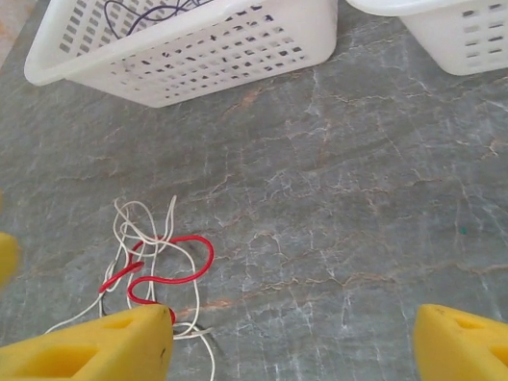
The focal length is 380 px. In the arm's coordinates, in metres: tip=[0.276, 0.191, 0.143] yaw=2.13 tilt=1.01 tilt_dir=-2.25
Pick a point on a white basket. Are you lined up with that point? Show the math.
White basket: at (220, 49)
Spot straight below the gripper: (406, 347)
Offset right in the picture ≈ -0.085 m
Offset up in the picture ≈ 0.188 m
Picture right, in the arm's axes = (cos(yaw), sin(yaw)) = (cos(2.13), sin(2.13)) = (-0.531, 0.848)
Picture up, in the arm's axes = (-sin(yaw), cos(yaw)) = (-0.848, -0.531)
Move = offset right × picture right + offset up × picture up = -0.085 × (-0.531, 0.848) + 0.188 × (-0.848, -0.531) = (-0.114, -0.172) m
New position = tip + move = (0.276, 0.191) + (-0.114, -0.172) = (0.162, 0.019) m
Length of the move = √((-0.114)² + (-0.172)²) = 0.206 m
Lined up (within 0.02 m)? 0.206 ≥ 0.02, so no
